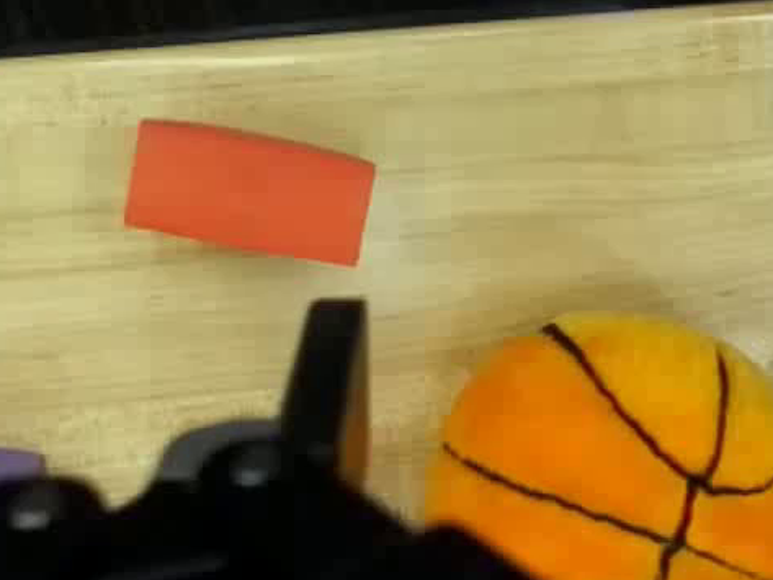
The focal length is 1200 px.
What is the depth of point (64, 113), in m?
0.434
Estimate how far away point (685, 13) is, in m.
0.460
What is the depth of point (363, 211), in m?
0.427
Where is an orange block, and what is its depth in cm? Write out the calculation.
Location: (234, 188)
Edges: (133, 168), (366, 215)
Apparent span = sqrt((366 - 133)**2 + (215 - 168)**2) = 238 px
Actual span ~ 8.2 cm
Distance = focal length * actual span / apparent span = 1200 * 8.2 / 238 = 41.3 cm
